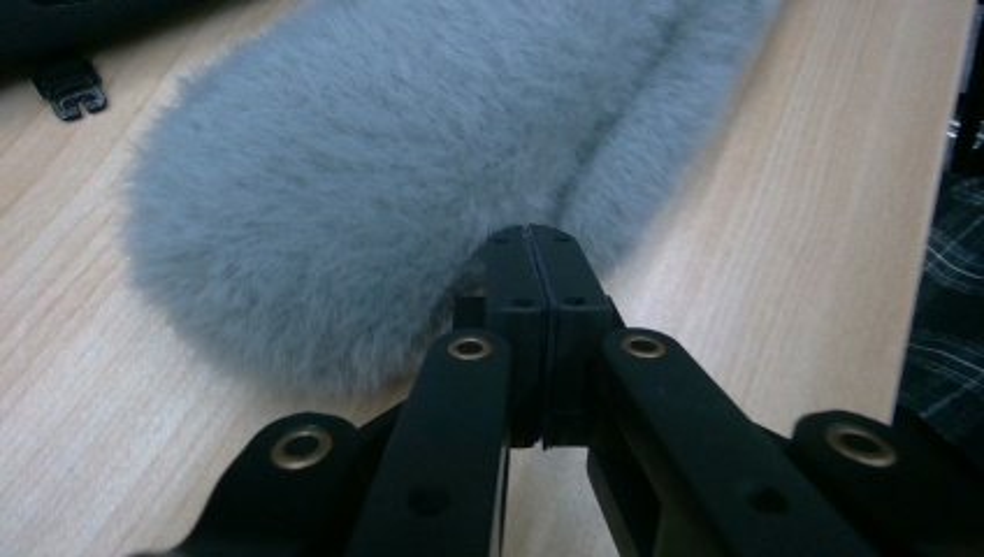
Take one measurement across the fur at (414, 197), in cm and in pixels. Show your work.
Physical size ≈ 12.3 cm
Edges: (128, 197), (664, 197)
Apparent size = 664 - 128 = 536 px
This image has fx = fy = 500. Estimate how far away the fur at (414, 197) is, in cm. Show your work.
Depth = focal length · physical size / apparent size = 500 · 12.3 / 536 = 11.5 cm
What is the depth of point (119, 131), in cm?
12.5
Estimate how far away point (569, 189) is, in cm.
12.5
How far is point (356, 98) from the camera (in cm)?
11.7
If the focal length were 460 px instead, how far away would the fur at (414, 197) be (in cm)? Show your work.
Depth = focal length · physical size / apparent size = 460 · 12.3 / 536 = 10.6 cm
